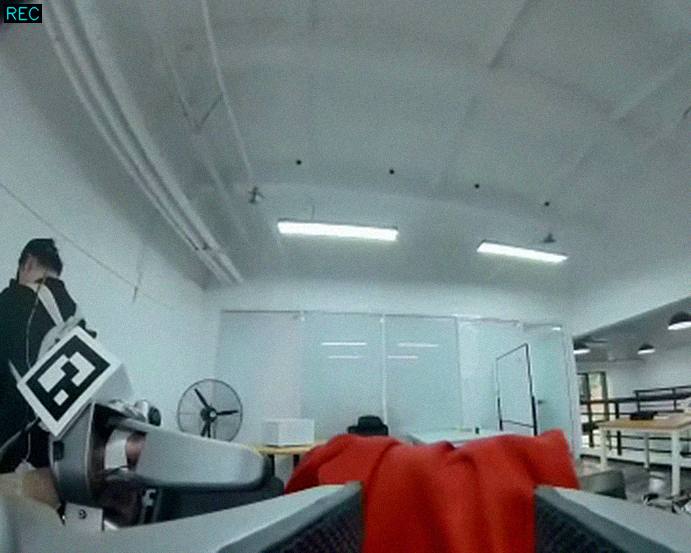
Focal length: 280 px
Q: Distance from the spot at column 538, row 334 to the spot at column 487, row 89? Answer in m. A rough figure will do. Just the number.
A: 3.6
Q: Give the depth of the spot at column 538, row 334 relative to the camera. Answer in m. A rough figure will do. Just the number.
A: 3.8
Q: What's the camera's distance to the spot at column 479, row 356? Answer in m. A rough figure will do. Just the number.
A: 3.7
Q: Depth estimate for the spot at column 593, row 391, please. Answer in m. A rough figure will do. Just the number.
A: 4.6
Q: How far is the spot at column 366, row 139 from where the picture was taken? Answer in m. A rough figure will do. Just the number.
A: 3.1
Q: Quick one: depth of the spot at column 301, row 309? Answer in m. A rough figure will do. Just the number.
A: 4.0
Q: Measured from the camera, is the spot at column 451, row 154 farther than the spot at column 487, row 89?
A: yes
